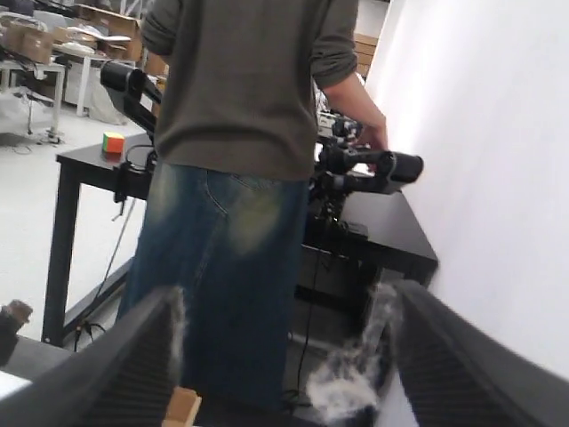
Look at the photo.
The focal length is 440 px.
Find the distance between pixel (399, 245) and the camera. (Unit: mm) The camera is 1295 mm from pixel (399, 245).
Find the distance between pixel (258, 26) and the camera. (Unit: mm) The camera is 797 mm from pixel (258, 26).
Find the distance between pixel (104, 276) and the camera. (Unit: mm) The camera is 2029 mm from pixel (104, 276).
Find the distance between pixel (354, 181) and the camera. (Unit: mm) The camera is 1190 mm from pixel (354, 181).
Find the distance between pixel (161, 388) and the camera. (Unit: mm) The camera is 101 mm from pixel (161, 388).
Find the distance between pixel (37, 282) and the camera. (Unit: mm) The camera is 1870 mm from pixel (37, 282).
